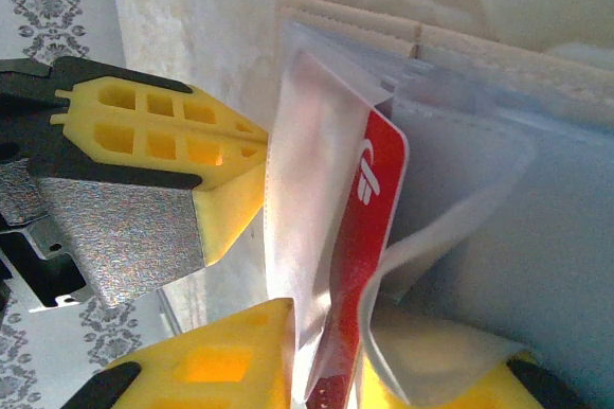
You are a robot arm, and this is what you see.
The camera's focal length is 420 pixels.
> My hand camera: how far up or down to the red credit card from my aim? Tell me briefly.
Around 3.7 centimetres up, I think.
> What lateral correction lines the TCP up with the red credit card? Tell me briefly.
Just about 0.9 centimetres right.
